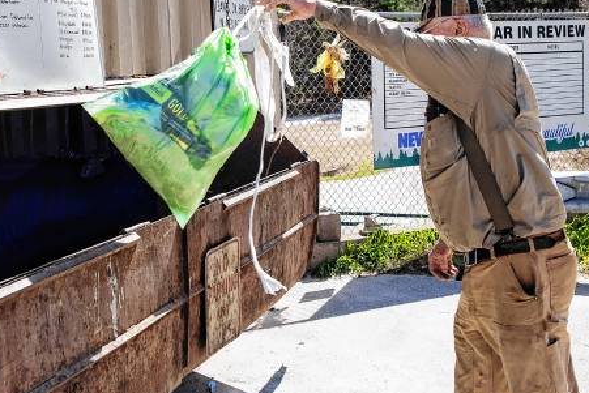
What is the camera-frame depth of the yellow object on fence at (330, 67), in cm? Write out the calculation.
Edge pixels: (344, 42), (325, 86)
Actual size parallel to the image plane ≈ 24.8 cm
Size in pixels = sqrt((344 - 325)^2 + (86 - 42)^2) = 48 px
Focal length ≈ 800 px
Distance = focal length * actual size / size in pixels = 800 * 24.8 / 48 = 413.3 cm
